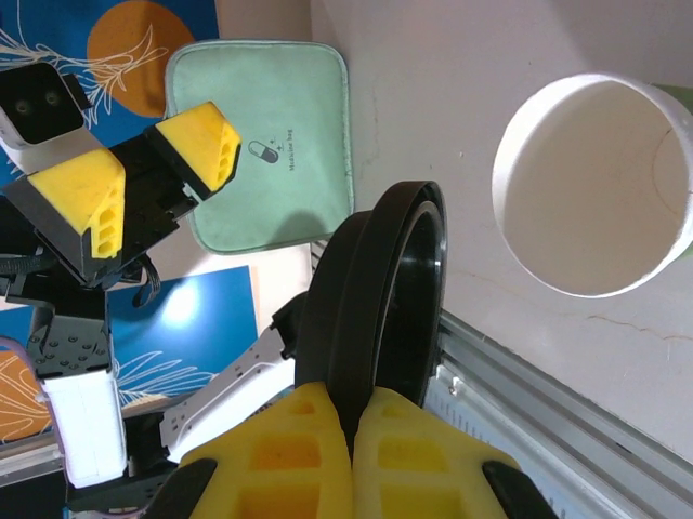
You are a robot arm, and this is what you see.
<question>Can you tell how much farther the camera is from the surface at x=584, y=268 than from the black lid at x=379, y=292? No need to be exact. Say it as you would aloud.</question>
<answer>eight centimetres</answer>
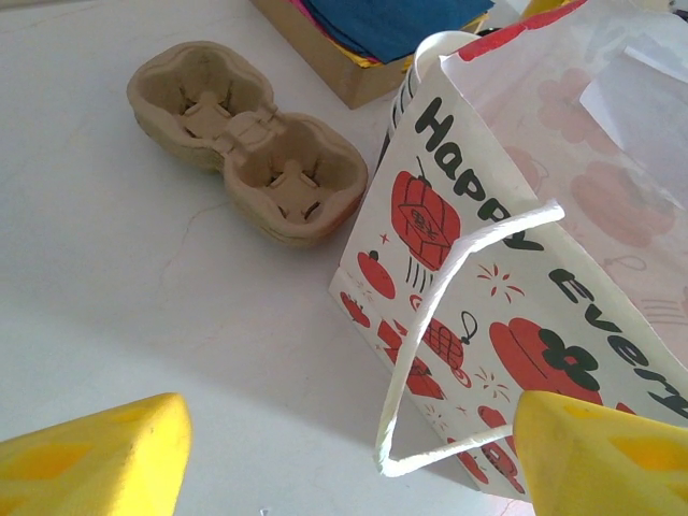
<question>Can you tell how much farther the camera is from the surface at x=665, y=224 than from the surface at x=154, y=499? No need to be exact. Say it as you would aloud.</question>
<answer>fifteen centimetres</answer>
